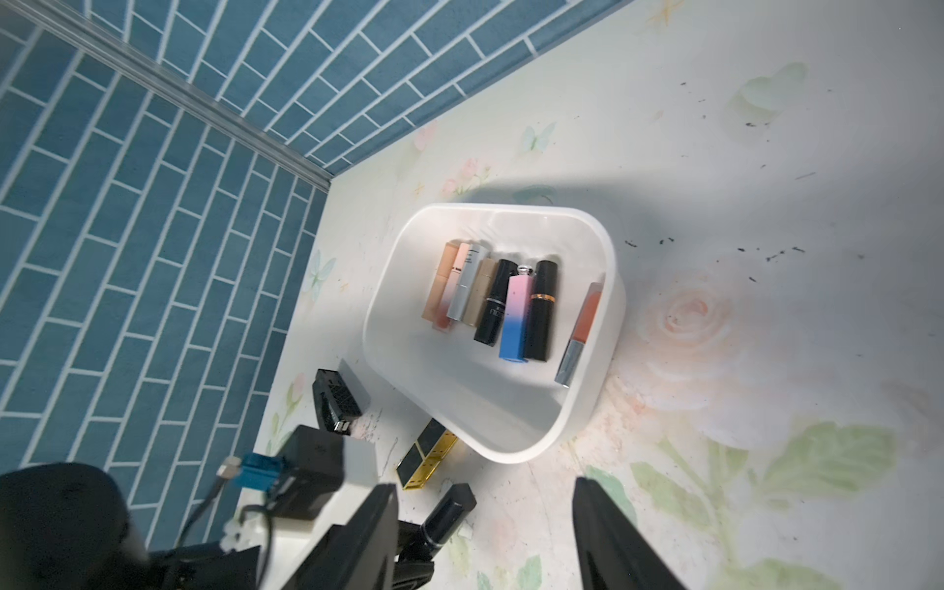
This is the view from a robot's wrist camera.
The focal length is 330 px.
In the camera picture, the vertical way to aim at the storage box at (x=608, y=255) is up.
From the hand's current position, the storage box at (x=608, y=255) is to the right.
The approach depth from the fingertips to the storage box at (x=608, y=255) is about 13.1 cm.
